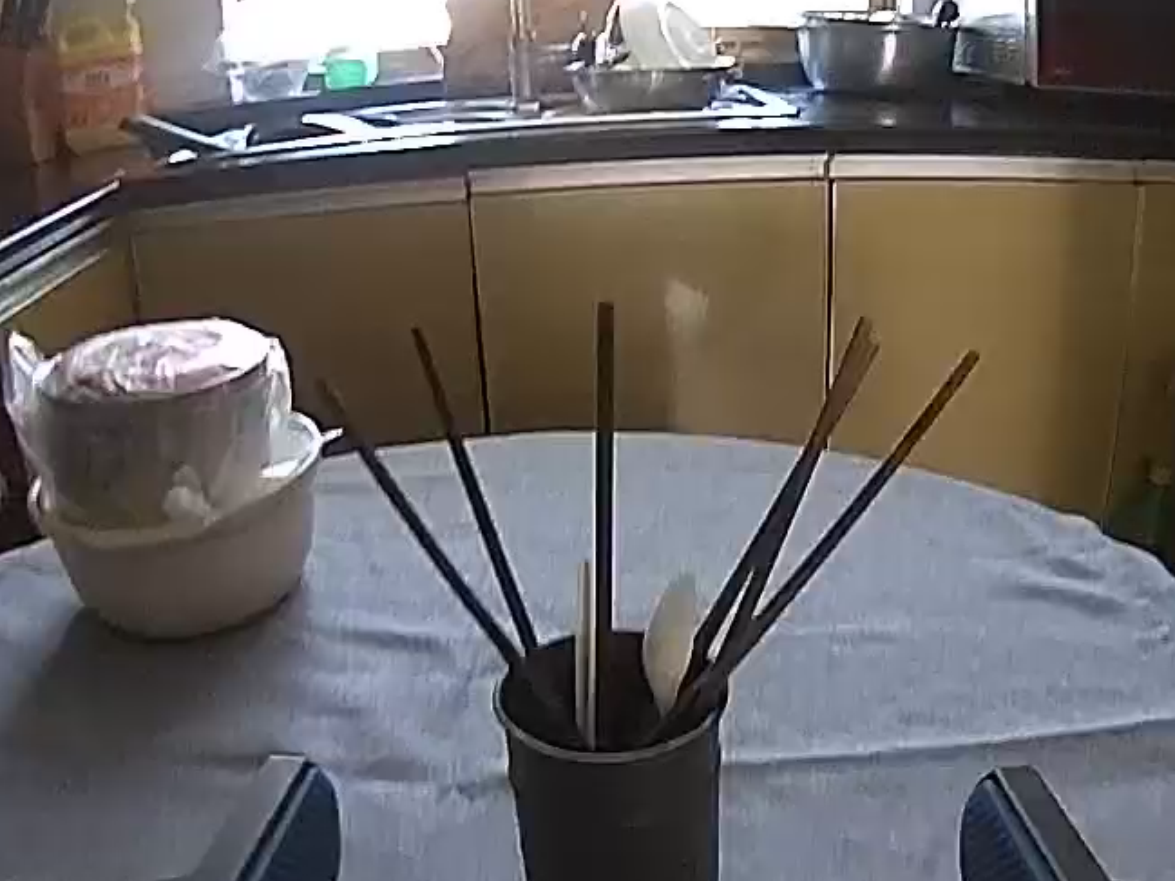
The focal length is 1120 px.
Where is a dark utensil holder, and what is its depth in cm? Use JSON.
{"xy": [616, 831], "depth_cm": 36.3}
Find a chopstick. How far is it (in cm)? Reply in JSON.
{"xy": [706, 691], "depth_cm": 37.6}
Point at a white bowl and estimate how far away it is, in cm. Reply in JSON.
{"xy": [143, 577], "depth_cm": 56.0}
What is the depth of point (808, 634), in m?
0.590
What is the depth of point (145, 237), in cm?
121.9
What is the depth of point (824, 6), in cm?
177.6
